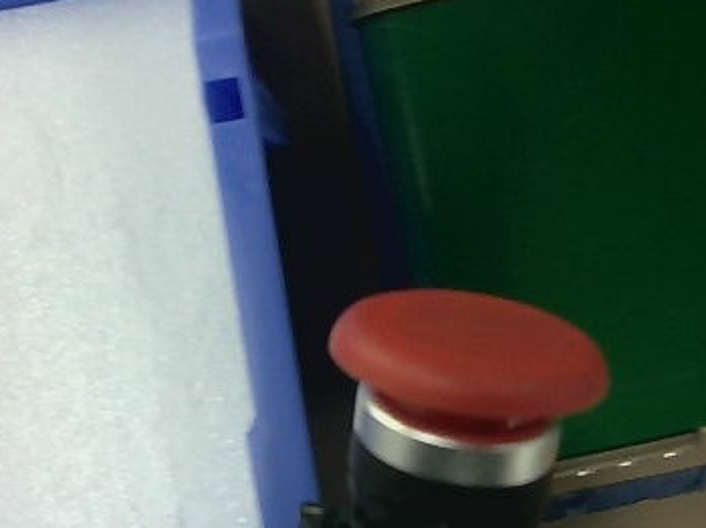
Query: camera to the point at (432, 313) distance pls
I need it in inches. Format: JSON
Result: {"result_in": 5.9}
Query: How far does the point at (594, 246) sit from the point at (134, 97)? I need it in inches. Format: JSON
Result: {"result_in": 6.5}
Query: From the viewpoint of this shot, is the point at (462, 216) under 20 in away? Format: JSON
Result: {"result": true}
Query: Tell me the distance from the viewpoint to the point at (436, 267). I need it in inches. Format: JSON
Result: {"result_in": 11.5}
Query: How far away does the point at (495, 146) sit from the point where this was shot? I need it in inches. Format: JSON
Result: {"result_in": 11.4}
Query: Quick one: depth of the point at (11, 140)? I need it in inches. Format: JSON
Result: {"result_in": 13.0}
